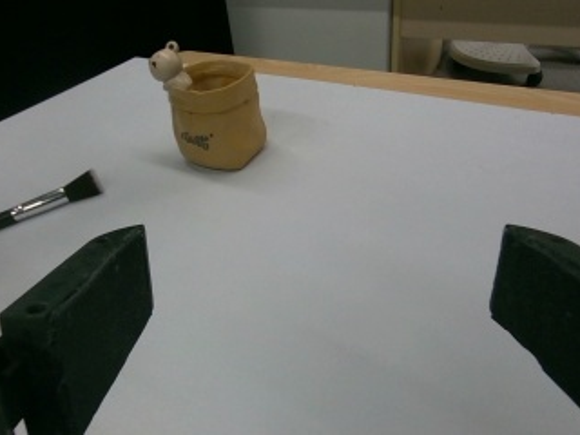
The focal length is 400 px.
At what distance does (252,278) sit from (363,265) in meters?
0.072

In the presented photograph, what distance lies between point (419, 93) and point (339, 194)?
0.235 m

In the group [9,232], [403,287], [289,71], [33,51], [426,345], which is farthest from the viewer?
[33,51]

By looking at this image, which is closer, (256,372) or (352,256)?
(256,372)

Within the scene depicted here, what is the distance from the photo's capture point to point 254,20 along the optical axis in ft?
5.081

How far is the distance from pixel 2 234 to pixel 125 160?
12.6cm

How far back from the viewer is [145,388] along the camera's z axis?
20.6 centimetres

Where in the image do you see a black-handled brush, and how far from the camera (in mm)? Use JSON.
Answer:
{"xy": [6, 214], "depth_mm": 331}

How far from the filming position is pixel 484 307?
8.61 inches

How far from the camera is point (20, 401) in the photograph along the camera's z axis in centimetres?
6.1

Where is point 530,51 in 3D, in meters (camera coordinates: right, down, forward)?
(1.114, -0.770, 1.824)

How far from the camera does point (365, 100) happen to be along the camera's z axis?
0.428 m

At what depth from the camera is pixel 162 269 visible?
0.273 metres

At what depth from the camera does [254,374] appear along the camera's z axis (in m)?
0.205

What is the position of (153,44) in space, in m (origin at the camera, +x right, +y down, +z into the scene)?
(-0.453, -0.574, 1.295)

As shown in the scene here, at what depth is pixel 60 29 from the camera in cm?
105.5

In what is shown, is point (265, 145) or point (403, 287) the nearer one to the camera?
point (403, 287)

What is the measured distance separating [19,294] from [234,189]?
0.570 ft
